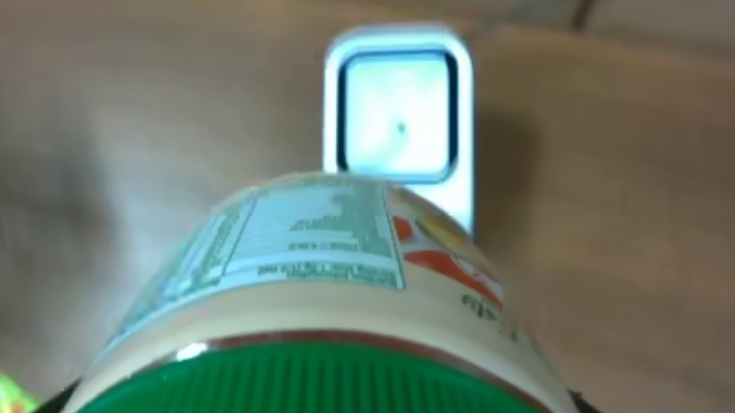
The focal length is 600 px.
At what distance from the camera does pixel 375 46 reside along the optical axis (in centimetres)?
35.5

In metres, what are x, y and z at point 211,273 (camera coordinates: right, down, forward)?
(-0.020, 0.009, 0.076)

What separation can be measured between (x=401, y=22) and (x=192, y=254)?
0.414 metres

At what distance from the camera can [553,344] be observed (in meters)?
0.370

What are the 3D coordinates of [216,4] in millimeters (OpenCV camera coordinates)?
(-130, -174, 497)

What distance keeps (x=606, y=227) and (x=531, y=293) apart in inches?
2.56

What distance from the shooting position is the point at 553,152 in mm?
413

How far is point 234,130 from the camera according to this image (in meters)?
0.451

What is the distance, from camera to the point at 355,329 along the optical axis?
0.064 metres

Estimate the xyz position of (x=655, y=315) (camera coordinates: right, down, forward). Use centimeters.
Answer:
(17.1, 6.5, 37.0)

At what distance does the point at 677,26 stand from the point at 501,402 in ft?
1.438

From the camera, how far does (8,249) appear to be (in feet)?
1.443

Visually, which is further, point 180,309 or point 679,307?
point 679,307

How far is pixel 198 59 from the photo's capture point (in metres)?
0.480

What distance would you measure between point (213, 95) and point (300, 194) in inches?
15.68

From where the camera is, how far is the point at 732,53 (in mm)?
422

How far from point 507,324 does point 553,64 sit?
394 mm

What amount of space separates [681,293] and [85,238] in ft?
1.341

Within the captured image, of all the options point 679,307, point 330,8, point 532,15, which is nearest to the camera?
point 679,307

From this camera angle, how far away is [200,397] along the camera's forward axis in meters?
0.057

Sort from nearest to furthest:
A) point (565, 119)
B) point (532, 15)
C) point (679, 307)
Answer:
point (679, 307), point (565, 119), point (532, 15)

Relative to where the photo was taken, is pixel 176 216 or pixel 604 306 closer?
pixel 604 306

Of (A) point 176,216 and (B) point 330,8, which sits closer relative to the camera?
(A) point 176,216
